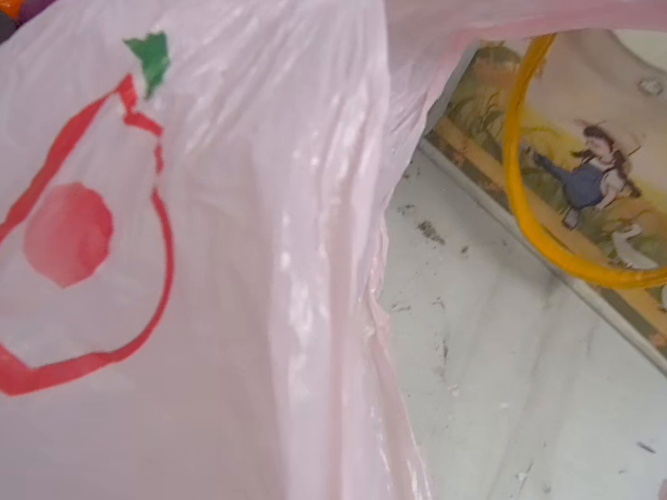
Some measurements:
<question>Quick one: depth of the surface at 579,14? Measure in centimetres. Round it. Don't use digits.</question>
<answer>Twelve centimetres</answer>
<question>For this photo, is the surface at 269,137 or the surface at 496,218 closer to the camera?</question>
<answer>The surface at 269,137</answer>
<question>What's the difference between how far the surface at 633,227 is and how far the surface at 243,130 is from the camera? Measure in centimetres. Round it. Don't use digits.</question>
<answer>Thirty-four centimetres</answer>
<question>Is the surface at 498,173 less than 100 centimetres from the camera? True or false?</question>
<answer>True</answer>
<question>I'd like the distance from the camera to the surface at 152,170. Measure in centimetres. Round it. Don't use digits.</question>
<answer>Twelve centimetres</answer>
